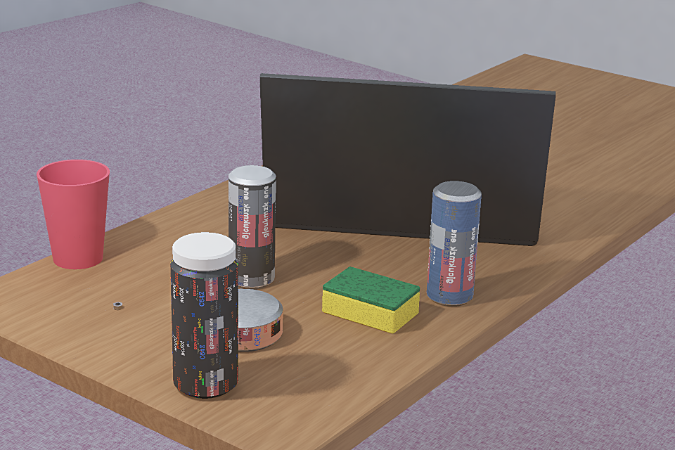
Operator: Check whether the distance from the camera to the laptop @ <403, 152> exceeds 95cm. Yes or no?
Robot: Yes.
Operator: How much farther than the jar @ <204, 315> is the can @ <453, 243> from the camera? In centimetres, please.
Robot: 20cm.
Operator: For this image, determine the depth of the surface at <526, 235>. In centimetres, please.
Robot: 162cm.
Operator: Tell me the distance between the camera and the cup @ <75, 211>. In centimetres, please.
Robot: 149cm.
